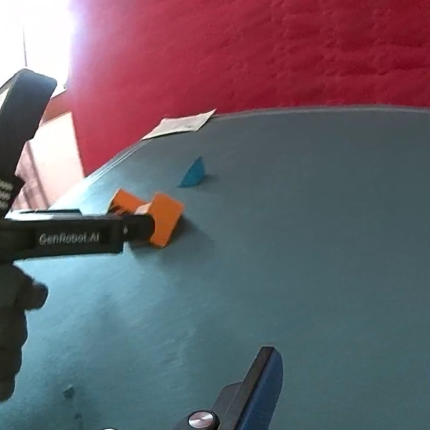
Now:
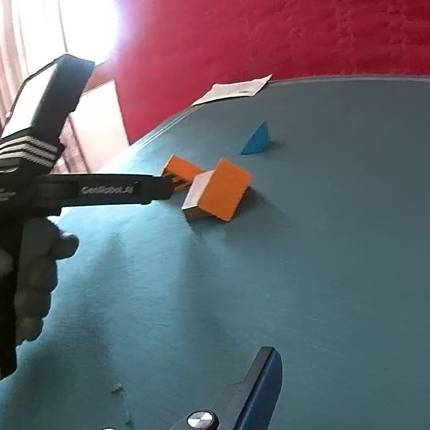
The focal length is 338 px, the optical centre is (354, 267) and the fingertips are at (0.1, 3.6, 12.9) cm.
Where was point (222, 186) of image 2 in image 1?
[158, 216]
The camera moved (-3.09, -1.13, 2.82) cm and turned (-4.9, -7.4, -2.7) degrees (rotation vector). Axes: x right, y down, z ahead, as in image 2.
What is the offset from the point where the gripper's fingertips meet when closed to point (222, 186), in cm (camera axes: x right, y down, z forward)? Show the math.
Same point in image 1: (158, 216)
Lens distortion: too large to triangulate
Depth by eye ≈ 23.8 cm
Right of the camera ≈ -10.0 cm
Down from the camera ≈ -6.1 cm
Offset = (right, down, depth) − fingertips = (-10.0, -6.1, 23.8) − (0.1, 3.6, 12.9) = (-10.1, -9.7, 10.9) cm
Between the fingers? no
